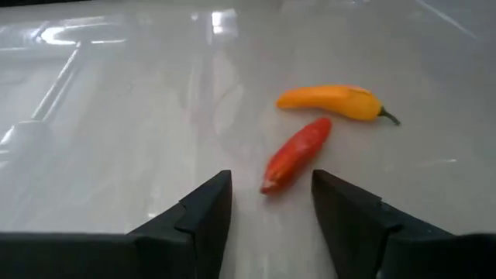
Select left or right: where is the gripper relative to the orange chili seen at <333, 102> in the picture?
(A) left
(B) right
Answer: (A) left
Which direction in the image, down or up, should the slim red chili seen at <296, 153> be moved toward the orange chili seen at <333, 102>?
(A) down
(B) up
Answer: (B) up
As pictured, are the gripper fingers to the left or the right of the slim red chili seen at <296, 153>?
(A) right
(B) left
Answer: (B) left
